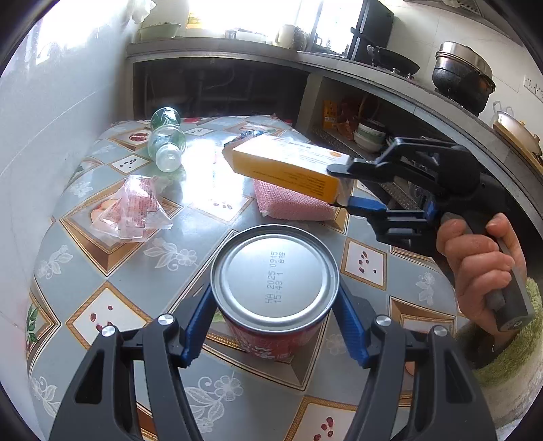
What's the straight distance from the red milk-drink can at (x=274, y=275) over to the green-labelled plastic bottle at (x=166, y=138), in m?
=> Roughly 0.296 metres.
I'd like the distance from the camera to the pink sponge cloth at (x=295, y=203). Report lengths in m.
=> Roughly 0.261 metres.
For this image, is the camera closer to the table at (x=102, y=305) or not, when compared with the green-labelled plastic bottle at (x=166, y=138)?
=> Yes.
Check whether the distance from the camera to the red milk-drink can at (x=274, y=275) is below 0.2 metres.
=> Yes.
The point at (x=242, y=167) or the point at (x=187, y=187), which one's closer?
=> The point at (x=242, y=167).
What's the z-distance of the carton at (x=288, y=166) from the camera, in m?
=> Roughly 0.194 metres.
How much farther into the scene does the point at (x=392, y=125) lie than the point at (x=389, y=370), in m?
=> Roughly 1.030 metres.
